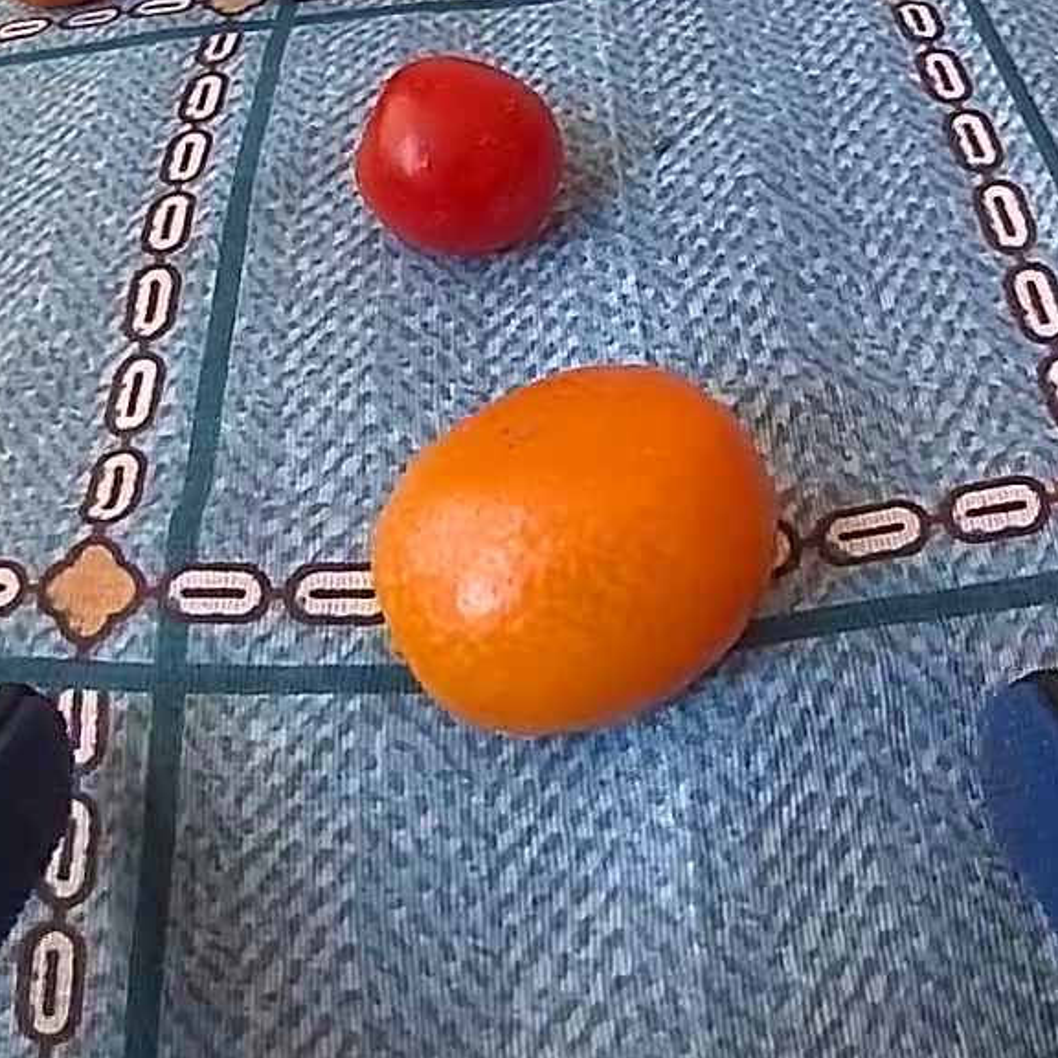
Question: how wide would u say the red tomato located at (461, 160) is
(Unit: centimetres) Just the number.
Answer: 2.7

Question: In this image, which is closer: the red tomato located at (461, 160) or the orange located at (574, 550)?
Answer: orange

Question: Let's figure out how wide the orange located at (574, 550) is. (Unit: centimetres) Just the number.
Answer: 4.0

